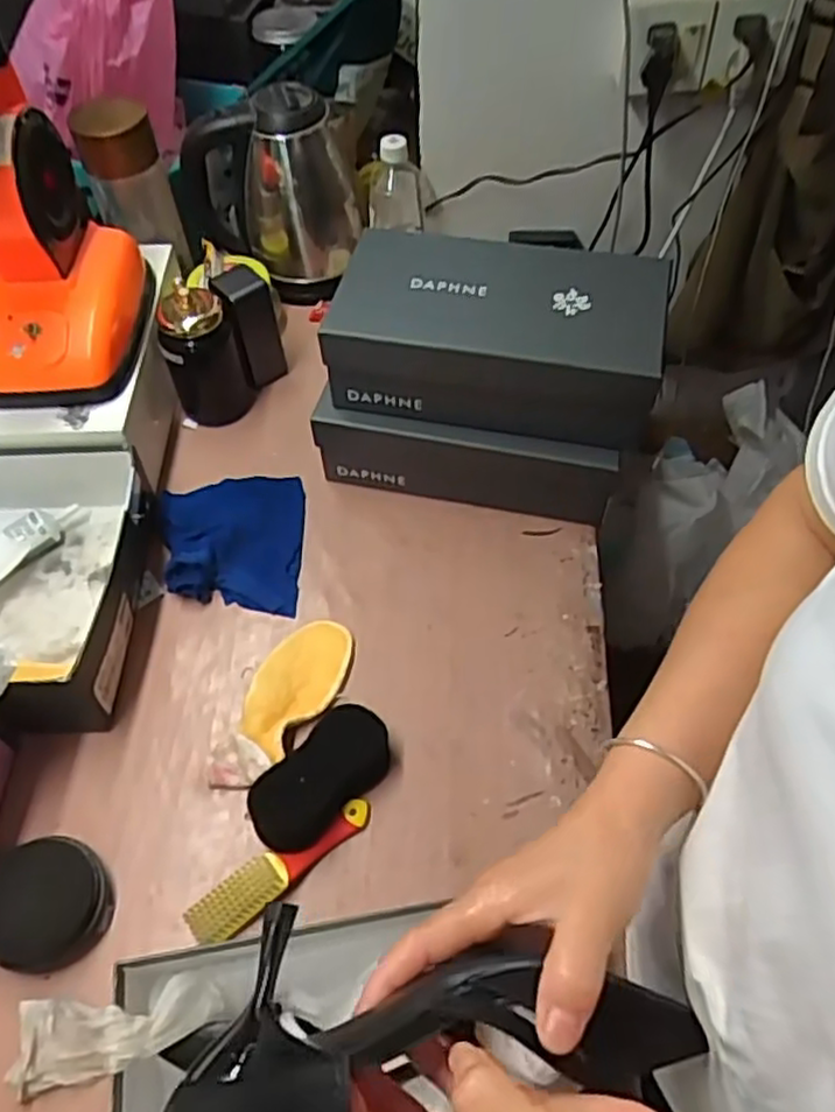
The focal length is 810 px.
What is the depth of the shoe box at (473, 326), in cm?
76.7
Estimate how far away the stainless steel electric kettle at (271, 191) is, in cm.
98.0
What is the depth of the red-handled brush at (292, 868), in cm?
63.0
